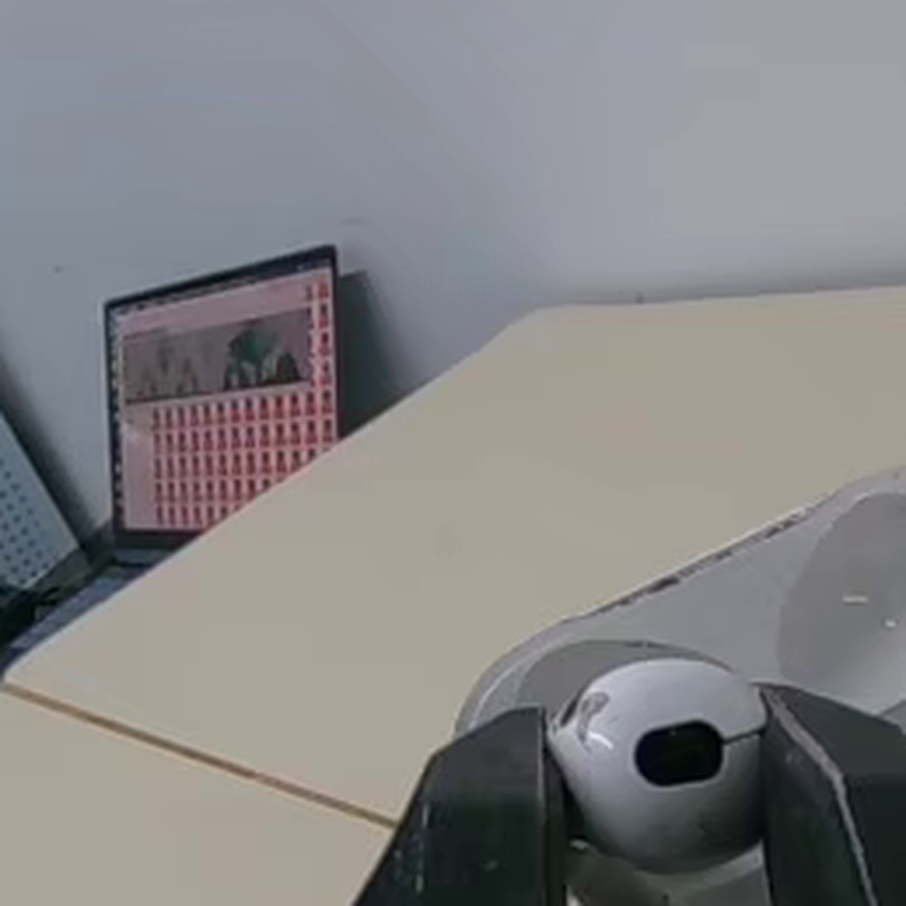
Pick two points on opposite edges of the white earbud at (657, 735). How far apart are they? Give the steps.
Real size ~ 1.5 cm
Edges: (657, 659), (657, 869)
Size in the image = 869 - 659 = 210 px
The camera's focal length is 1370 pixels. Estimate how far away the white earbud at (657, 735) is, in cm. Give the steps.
Distance from the camera = focal length * real size / size in the image = 1370 * 1.5 / 210 = 9.8 cm
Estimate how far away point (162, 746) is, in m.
0.52
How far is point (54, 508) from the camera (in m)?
1.35
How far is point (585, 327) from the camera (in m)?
0.77
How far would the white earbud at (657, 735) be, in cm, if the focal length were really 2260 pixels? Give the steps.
Distance from the camera = focal length * real size / size in the image = 2260 * 1.5 / 210 = 16.1 cm
